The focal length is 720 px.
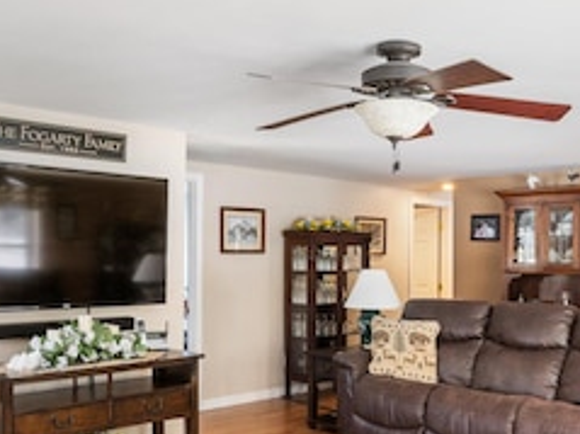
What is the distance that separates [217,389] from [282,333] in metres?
0.92

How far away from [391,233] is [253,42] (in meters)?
5.48

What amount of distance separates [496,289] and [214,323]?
9.80 ft

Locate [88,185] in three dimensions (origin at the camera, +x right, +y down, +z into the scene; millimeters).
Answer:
(-1230, -181, 4360)

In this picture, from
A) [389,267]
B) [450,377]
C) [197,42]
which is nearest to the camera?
[197,42]

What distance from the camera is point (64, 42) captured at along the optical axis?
3042 mm

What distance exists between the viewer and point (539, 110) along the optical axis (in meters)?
3.10

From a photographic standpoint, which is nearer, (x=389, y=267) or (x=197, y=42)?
(x=197, y=42)

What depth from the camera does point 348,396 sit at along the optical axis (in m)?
5.14

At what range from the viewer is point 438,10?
105 inches

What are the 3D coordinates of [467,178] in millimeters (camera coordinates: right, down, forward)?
(1843, -383, 7589)

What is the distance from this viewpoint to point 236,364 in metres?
6.53

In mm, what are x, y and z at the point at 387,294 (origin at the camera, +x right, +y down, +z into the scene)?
(735, 605, 5447)

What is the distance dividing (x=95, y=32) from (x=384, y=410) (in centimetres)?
318

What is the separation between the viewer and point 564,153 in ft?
19.5

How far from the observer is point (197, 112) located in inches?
172

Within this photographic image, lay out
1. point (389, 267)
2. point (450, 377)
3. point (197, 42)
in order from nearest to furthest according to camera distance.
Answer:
point (197, 42), point (450, 377), point (389, 267)

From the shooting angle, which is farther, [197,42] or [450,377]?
[450,377]

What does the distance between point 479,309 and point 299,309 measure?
2.16 metres

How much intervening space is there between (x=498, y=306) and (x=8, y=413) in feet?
11.1

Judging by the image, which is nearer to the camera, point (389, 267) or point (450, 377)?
point (450, 377)

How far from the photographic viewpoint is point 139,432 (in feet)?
15.6

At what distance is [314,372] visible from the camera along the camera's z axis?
18.7ft
